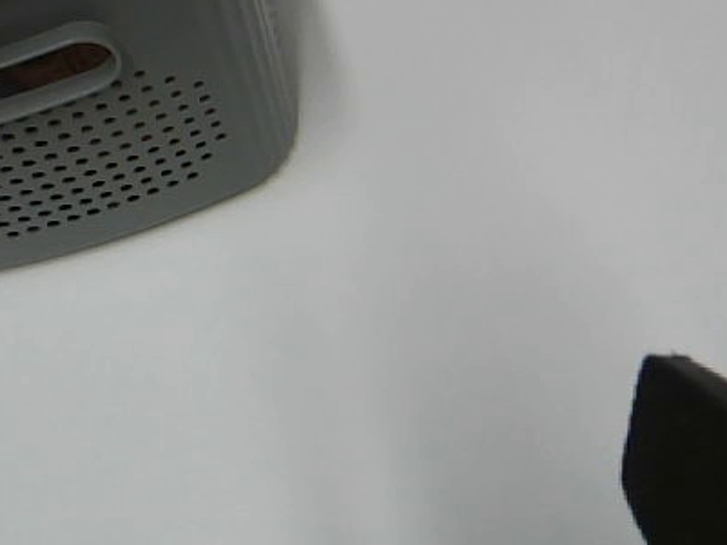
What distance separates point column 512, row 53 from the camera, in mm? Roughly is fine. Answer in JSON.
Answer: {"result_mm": 485}
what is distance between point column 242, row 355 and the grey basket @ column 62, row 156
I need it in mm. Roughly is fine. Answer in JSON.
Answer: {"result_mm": 125}
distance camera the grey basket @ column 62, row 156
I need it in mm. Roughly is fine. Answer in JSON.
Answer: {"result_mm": 379}
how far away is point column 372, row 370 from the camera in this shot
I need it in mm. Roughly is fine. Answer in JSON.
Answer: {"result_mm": 414}
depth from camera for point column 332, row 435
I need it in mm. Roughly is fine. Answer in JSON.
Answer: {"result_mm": 403}
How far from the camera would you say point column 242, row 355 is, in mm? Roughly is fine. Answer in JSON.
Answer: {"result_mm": 424}
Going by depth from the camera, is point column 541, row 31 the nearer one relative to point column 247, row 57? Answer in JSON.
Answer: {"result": false}
